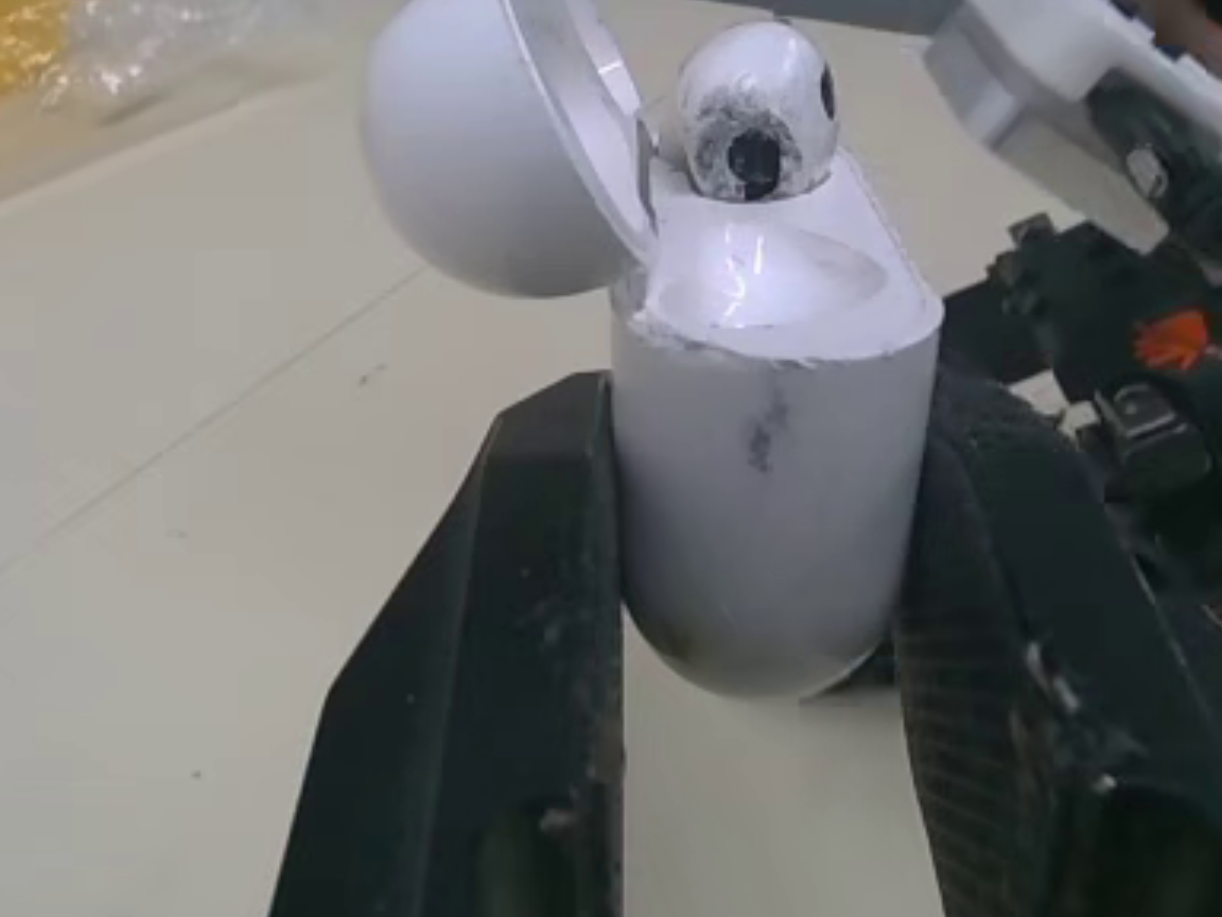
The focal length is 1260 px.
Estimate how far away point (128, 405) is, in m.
0.331
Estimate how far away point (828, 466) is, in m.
0.073
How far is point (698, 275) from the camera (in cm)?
7.6
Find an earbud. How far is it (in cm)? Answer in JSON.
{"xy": [755, 93], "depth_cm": 8.1}
